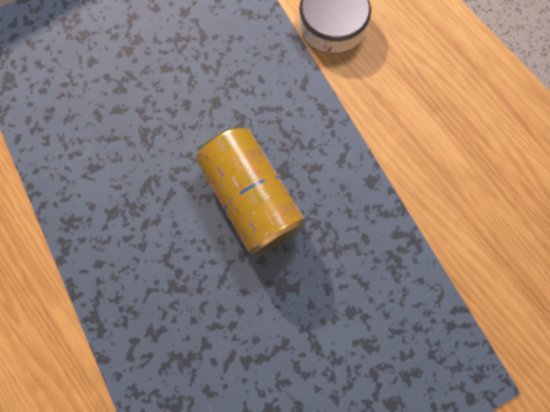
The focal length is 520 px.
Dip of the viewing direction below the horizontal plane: 77°
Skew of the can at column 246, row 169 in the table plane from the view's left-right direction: 59°
